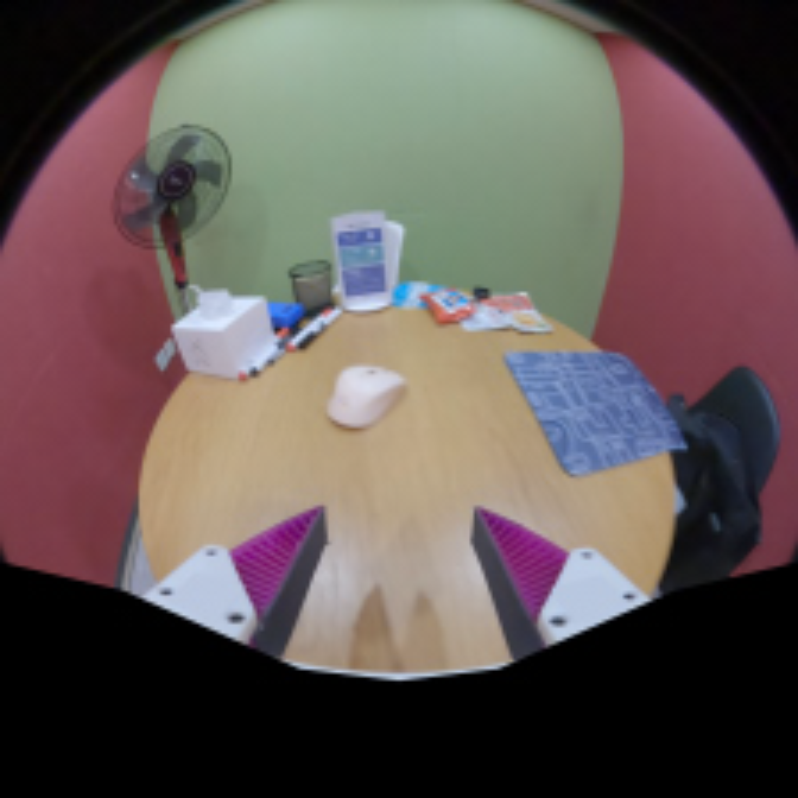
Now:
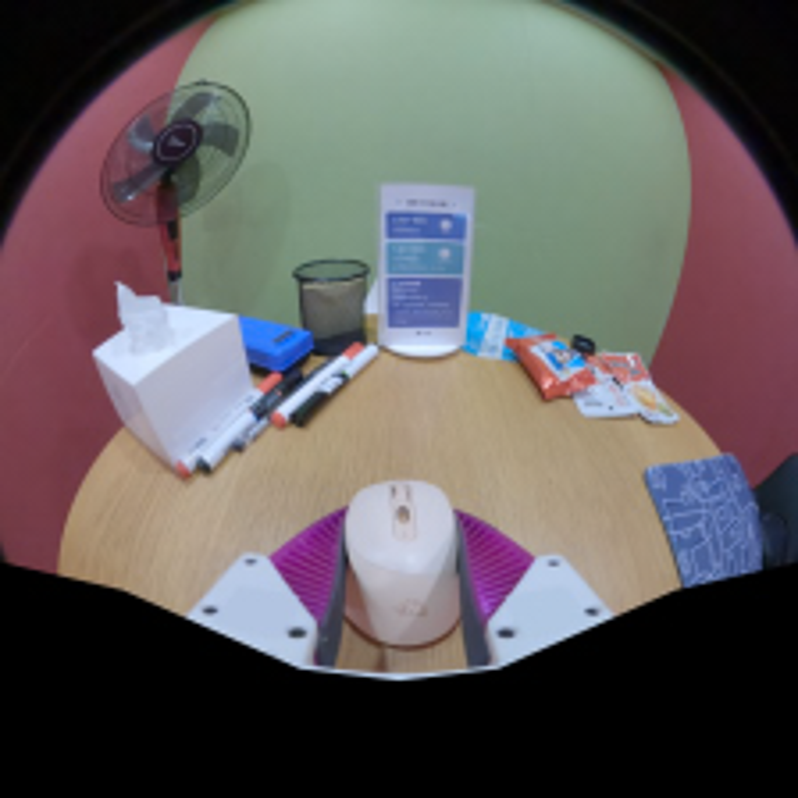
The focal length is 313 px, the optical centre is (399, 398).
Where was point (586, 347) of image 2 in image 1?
[482, 294]
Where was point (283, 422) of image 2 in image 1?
[293, 348]
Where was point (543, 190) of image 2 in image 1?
[473, 177]
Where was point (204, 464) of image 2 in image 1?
[255, 370]
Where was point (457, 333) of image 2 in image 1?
[386, 295]
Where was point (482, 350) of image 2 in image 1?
[405, 304]
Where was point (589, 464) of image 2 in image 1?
[462, 351]
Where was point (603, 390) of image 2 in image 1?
[485, 315]
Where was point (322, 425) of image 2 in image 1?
[313, 349]
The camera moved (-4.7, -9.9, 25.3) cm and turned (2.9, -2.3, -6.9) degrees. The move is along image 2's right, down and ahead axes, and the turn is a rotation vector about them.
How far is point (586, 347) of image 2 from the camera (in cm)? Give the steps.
Same point in image 1: (482, 294)
Lens distortion: too large to triangulate
Depth ≈ 41.2 cm
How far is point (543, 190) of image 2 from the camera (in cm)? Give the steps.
Same point in image 1: (473, 177)
Lens distortion: too large to triangulate
Depth ≈ 85.1 cm
